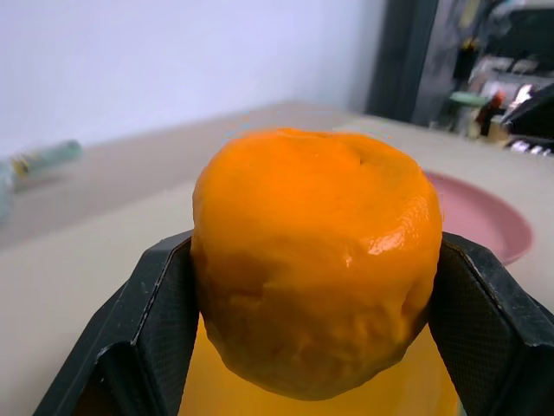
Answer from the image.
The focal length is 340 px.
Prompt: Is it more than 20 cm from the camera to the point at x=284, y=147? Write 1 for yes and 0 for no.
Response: 0

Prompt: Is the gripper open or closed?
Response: The gripper is partly open, with its fingers spread around an object.

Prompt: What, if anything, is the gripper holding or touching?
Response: A rounded, lumpy orange object

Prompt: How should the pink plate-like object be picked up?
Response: Grip it gently by the rim

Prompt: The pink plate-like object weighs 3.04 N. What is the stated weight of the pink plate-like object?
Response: 3.04 N

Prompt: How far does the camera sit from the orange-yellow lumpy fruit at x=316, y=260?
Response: 6.2 cm

